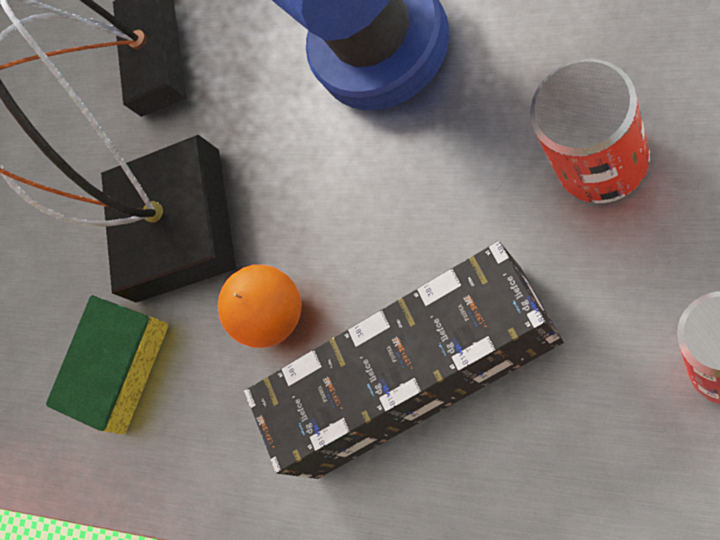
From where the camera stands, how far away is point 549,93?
0.640 m

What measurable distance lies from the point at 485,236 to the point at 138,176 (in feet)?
1.113

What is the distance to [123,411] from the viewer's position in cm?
81.9

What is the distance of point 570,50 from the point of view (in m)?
0.763

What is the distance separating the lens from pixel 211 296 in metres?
0.836

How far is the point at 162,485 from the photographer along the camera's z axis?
0.802m

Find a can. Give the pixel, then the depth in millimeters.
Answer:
(591, 130), 621 millimeters

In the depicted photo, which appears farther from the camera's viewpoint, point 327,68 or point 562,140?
point 327,68

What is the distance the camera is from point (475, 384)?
697 millimetres

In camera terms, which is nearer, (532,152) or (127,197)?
(532,152)

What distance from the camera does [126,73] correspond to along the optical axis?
90.4 cm

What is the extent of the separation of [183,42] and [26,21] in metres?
0.173

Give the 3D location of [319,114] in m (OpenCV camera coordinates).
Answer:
(-0.039, -0.146, 0.844)

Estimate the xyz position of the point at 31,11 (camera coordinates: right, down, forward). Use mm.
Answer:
(-380, -299, 1034)

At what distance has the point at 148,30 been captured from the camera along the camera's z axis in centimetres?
90.8

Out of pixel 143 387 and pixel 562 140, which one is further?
pixel 143 387

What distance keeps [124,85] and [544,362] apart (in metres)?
0.502

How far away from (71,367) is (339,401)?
0.296m
